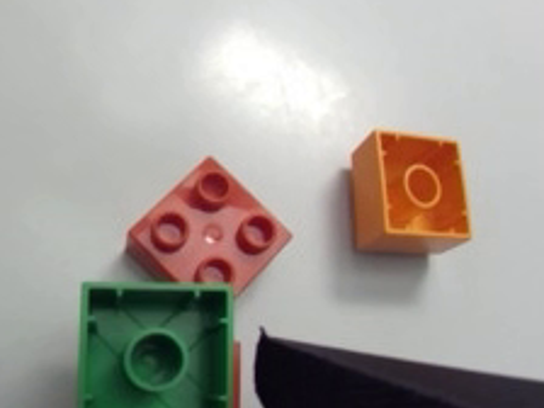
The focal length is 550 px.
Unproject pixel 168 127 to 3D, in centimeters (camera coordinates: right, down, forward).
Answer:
(-3.2, -2.4, 16.8)

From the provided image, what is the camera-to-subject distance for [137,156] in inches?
6.37

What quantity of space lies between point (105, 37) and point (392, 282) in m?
0.123

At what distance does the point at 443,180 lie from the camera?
0.562 ft

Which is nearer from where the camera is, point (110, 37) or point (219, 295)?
point (219, 295)

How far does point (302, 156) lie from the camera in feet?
0.583

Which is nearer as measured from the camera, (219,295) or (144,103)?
(219,295)

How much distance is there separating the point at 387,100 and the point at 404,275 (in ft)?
0.203

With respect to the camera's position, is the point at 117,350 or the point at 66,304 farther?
the point at 66,304

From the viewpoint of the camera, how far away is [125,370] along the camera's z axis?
0.106 m

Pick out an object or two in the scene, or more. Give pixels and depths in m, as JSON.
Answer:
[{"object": "green brick", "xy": [156, 350], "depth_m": 0.111}, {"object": "loose red brick", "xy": [207, 227], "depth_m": 0.141}, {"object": "orange brick", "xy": [411, 195], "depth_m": 0.161}]

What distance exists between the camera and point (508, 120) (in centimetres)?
21.2

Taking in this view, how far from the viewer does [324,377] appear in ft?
0.286

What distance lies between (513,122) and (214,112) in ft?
0.415

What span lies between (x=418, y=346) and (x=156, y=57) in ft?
0.414

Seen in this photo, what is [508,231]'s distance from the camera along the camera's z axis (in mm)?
194

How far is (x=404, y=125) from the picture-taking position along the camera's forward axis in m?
0.194

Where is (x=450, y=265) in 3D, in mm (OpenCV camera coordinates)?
(62, 20, 182)
